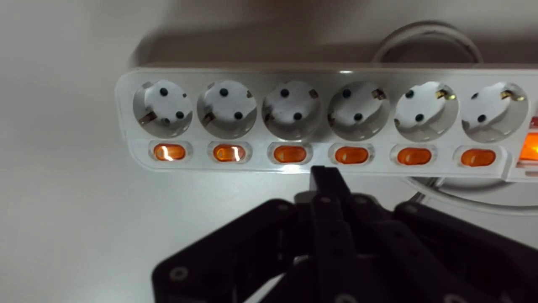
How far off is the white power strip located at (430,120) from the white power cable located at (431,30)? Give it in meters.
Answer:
0.063 meters.
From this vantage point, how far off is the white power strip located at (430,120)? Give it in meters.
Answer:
0.210 meters.
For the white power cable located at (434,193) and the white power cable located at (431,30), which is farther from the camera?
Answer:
The white power cable located at (434,193).
